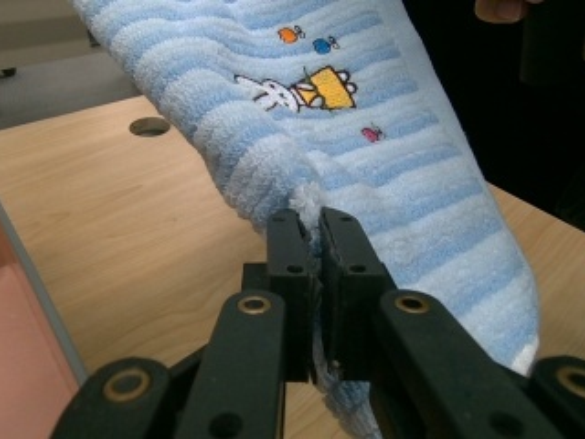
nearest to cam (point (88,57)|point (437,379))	point (437,379)
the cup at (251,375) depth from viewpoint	cup not visible
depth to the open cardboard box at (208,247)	open cardboard box not found
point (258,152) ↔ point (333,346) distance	6.2 cm
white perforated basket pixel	no white perforated basket in this image
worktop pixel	(127,227)
